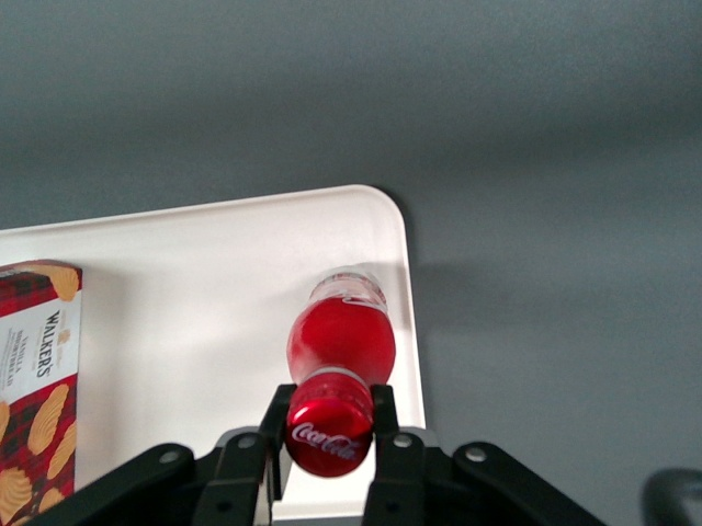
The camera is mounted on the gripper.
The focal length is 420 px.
Q: Locate the tray with one point.
A: <210, 285>
Q: Locate the bottle and estimate the distance from the camera (cm).
A: <341, 341>, 17.4 cm
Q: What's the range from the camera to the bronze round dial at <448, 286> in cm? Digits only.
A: not in frame
